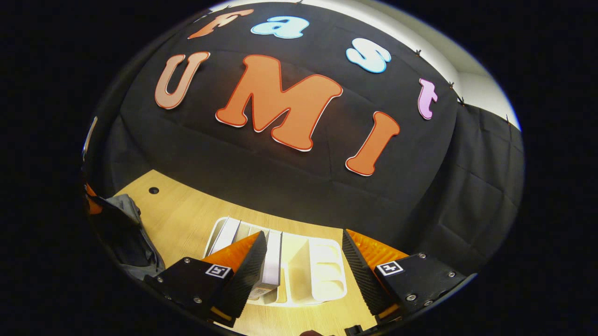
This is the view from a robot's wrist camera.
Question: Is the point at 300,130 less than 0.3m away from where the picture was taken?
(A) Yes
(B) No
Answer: B

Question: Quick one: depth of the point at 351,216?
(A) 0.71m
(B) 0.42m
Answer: A

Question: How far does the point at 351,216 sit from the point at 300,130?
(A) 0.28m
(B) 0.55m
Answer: B

